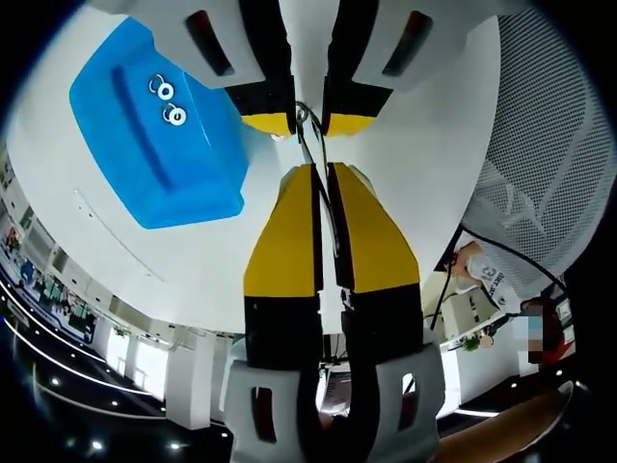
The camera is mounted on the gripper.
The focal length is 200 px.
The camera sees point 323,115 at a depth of 3 inches.
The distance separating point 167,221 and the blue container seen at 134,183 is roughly 2 inches.
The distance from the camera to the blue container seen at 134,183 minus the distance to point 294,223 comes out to 3 inches.
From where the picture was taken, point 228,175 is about 5 inches away.
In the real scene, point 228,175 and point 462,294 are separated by 150 inches, point to point.
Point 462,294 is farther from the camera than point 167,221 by 95 inches.
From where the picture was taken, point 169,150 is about 6 inches away.
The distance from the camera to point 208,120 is 4 inches.
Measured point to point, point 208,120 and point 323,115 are 3 inches apart.
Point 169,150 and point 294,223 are 7 inches apart.
